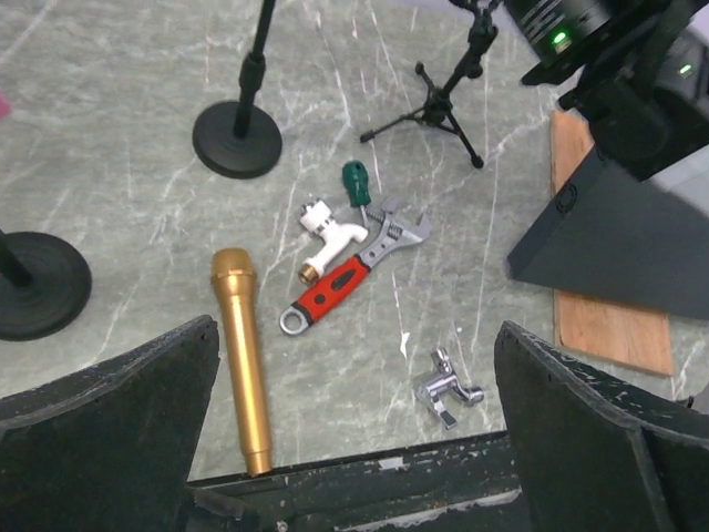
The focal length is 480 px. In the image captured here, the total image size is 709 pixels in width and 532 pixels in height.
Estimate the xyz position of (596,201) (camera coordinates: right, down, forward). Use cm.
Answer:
(29.0, -7.7, 55.6)

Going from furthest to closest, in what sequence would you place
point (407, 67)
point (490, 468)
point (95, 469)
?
1. point (407, 67)
2. point (490, 468)
3. point (95, 469)

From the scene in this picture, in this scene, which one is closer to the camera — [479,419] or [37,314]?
[37,314]

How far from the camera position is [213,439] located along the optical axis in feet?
1.614

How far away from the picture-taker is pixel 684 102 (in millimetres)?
251

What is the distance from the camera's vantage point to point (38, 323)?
1.522 feet

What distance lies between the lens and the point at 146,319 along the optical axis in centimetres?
51.1

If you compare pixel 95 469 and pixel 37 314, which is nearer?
pixel 95 469

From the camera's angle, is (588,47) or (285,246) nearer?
(588,47)

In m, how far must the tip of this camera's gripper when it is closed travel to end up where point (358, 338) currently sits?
0.437

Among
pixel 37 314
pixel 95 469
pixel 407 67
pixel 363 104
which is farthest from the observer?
pixel 407 67

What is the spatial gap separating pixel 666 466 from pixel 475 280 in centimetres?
62.3

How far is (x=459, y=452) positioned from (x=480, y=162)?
0.427 m

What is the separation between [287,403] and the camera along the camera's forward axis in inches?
20.74

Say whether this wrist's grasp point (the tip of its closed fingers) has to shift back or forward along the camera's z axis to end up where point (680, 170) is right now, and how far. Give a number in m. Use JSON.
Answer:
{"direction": "forward", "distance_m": 0.133}

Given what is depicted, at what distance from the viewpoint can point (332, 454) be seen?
524 mm

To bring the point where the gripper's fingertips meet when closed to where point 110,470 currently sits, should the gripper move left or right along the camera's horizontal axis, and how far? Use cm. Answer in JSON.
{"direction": "left", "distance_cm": 4.6}

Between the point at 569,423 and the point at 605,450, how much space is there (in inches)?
0.54

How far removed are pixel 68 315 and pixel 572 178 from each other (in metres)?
0.578

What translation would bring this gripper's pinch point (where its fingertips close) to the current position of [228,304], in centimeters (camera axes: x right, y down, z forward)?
(-13.2, 2.2, 35.9)

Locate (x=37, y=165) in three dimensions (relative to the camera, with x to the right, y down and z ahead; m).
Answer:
(-0.342, -0.108, 0.528)

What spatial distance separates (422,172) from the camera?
0.703 meters

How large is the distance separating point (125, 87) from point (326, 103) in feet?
0.843

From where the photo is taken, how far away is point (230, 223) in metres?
0.577

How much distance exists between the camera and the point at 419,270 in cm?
64.2

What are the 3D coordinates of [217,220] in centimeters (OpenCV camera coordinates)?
(-16.1, -5.4, 57.3)

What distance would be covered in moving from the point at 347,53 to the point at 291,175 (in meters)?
0.244
